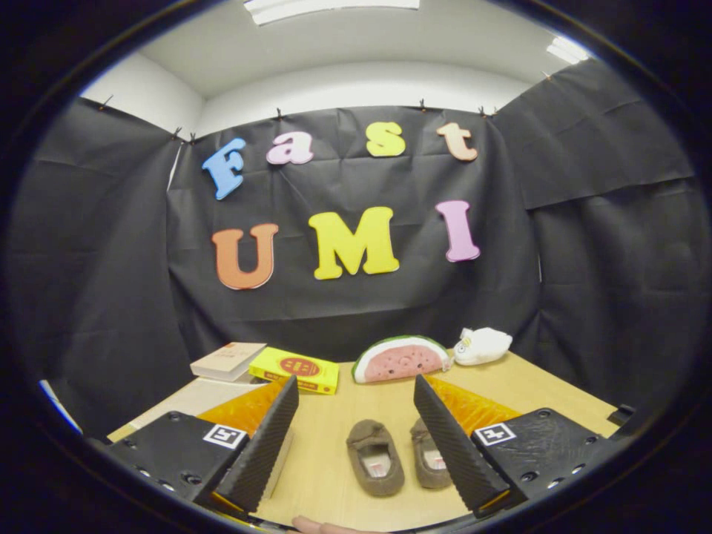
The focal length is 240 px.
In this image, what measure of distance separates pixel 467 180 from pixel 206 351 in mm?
1605

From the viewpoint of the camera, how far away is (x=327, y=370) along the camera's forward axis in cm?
67.1

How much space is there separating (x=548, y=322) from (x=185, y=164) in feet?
7.338

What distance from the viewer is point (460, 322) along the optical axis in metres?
0.963

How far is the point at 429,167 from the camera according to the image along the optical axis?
3.404 ft

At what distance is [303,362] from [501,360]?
639 millimetres

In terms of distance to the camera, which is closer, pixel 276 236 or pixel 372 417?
pixel 372 417

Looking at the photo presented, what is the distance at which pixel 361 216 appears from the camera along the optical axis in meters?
1.014

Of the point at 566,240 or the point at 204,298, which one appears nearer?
the point at 566,240

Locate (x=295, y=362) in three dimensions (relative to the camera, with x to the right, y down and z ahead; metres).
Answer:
(-0.192, 0.342, 0.681)

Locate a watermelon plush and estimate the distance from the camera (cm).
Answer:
[400,361], 63.1 cm

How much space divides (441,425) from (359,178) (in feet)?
3.602

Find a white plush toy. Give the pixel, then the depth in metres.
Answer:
[482,344], 0.607 metres

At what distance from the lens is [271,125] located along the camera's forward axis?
3.589 feet

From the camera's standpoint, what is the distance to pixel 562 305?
72.8 centimetres

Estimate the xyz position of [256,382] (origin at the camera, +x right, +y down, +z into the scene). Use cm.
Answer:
(-29.8, 39.0, 58.7)

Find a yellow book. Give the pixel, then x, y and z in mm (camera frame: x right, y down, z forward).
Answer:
(294, 368), at (-184, 346, 634)

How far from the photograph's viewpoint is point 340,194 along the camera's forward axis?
102.5cm

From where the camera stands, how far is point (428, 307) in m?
0.953

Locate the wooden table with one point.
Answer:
[549,393]

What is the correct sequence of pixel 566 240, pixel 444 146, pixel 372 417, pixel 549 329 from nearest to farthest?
1. pixel 372 417
2. pixel 566 240
3. pixel 549 329
4. pixel 444 146
